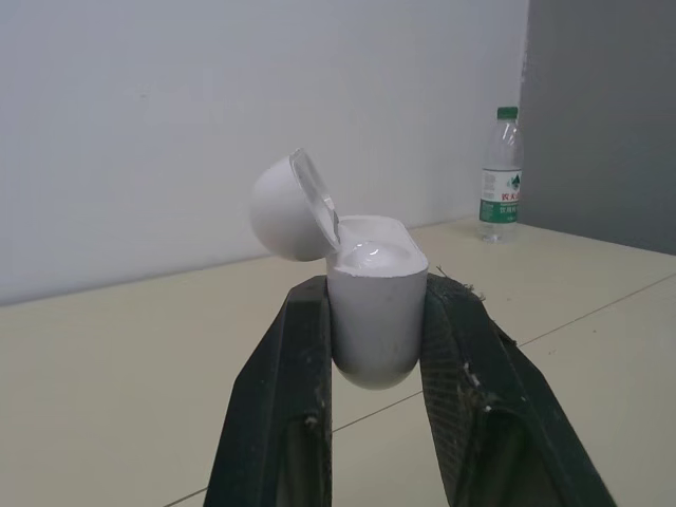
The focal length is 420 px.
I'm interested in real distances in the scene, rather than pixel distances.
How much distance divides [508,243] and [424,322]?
0.690 meters

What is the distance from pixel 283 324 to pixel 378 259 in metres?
0.022

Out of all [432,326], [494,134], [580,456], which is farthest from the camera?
[494,134]

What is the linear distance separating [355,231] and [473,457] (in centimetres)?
4.8

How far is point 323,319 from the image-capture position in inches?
3.01

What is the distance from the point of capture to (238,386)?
6.5 cm

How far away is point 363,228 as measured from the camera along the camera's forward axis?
0.091 metres

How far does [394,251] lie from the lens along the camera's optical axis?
0.275 feet

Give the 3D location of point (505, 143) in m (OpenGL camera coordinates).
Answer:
(0.284, 0.190, -0.708)

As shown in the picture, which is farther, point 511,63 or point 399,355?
point 511,63

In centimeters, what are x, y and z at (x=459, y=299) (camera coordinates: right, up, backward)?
(2.3, -0.9, -7.9)

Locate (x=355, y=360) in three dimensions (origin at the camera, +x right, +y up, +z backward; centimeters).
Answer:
(0.3, -2.2, -8.4)

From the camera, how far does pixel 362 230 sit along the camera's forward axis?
9.0 cm

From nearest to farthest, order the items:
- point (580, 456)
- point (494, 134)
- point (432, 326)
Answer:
point (580, 456) → point (432, 326) → point (494, 134)

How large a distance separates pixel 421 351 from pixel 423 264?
0.062 feet

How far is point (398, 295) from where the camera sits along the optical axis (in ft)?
0.258

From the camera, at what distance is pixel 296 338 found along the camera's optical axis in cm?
7.1

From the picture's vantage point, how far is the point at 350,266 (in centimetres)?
8.1

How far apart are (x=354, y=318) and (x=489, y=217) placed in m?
0.716

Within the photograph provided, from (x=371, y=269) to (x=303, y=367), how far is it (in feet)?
0.078

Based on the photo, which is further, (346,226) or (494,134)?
(494,134)

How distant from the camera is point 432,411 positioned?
3.07 inches

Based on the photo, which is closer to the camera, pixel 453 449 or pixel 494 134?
pixel 453 449
